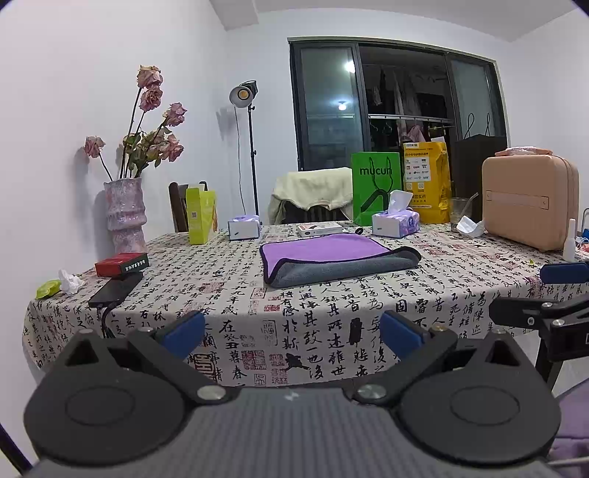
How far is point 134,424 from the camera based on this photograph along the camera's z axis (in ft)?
0.134

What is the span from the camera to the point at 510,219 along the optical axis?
1.895 ft

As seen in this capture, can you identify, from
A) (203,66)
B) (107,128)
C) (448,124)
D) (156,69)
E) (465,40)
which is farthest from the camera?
(448,124)

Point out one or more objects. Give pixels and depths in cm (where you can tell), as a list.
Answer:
- towel (337, 259)
- green bag (376, 188): 96.4 cm
- white bottle (570, 241)
- peach case (530, 200)
- tabletop (331, 305): 37.3 cm
- yellow bag (429, 182): 92.4 cm

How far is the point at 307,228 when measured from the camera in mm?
909

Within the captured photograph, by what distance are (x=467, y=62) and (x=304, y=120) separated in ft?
6.827

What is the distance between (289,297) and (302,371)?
0.384 feet

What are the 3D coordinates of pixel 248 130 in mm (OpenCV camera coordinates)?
(-370, -950, 2129)

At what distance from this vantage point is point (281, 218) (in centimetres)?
186.5

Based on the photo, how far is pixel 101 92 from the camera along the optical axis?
0.647 m

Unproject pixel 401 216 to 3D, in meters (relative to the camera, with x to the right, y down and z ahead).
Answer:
(0.320, -0.085, 0.759)

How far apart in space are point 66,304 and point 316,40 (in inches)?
111.36

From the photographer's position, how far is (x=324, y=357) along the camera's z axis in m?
0.379

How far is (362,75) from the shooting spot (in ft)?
7.351

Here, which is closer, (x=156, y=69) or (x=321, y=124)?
(x=156, y=69)

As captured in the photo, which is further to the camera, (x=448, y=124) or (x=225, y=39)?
(x=448, y=124)

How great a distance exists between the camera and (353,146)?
2.457m

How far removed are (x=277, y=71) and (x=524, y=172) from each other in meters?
2.332
